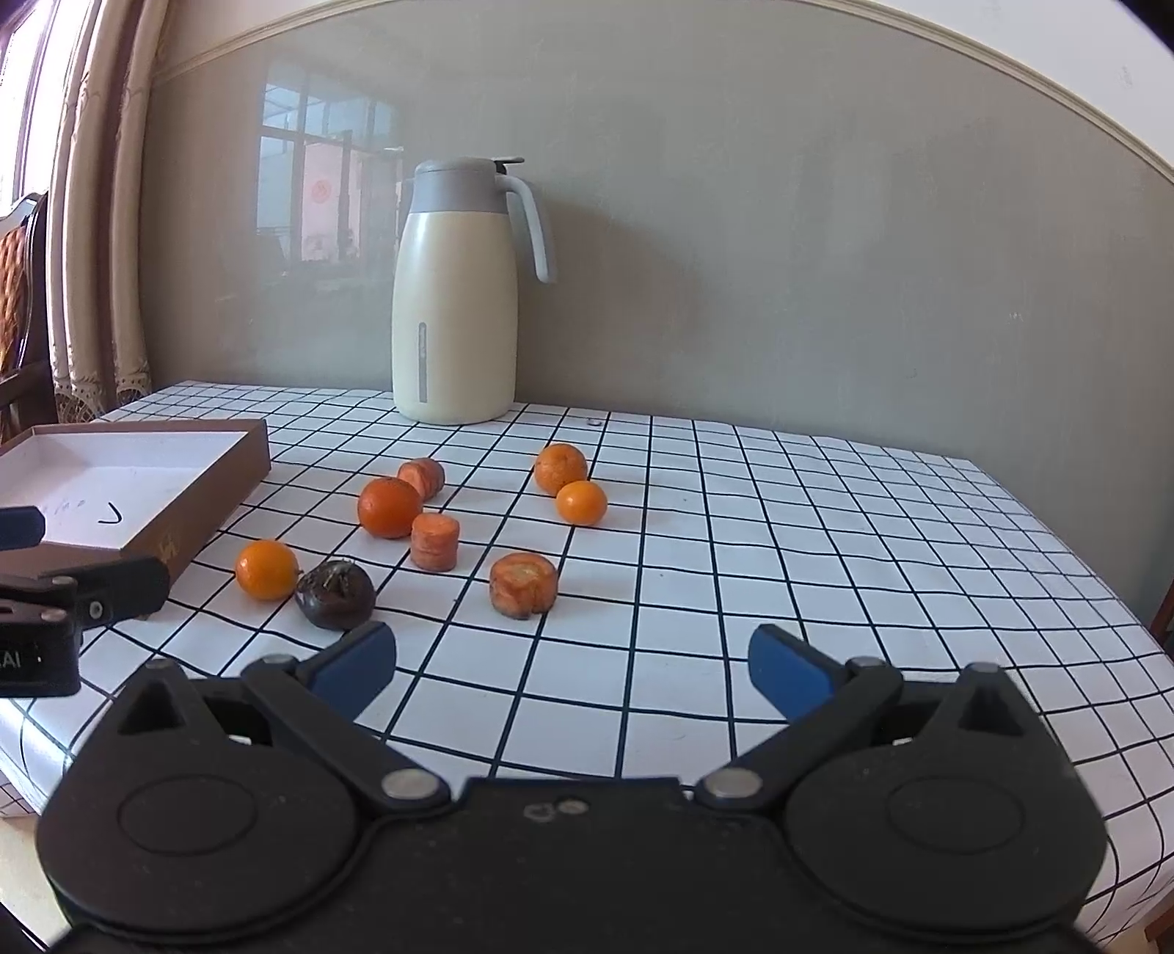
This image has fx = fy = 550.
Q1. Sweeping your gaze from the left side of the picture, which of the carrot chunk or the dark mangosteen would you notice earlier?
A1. the dark mangosteen

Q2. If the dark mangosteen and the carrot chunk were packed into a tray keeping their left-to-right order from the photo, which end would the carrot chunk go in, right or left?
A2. right

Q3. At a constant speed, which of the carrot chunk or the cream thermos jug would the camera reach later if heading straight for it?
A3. the cream thermos jug

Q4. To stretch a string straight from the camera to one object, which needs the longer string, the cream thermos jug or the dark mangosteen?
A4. the cream thermos jug

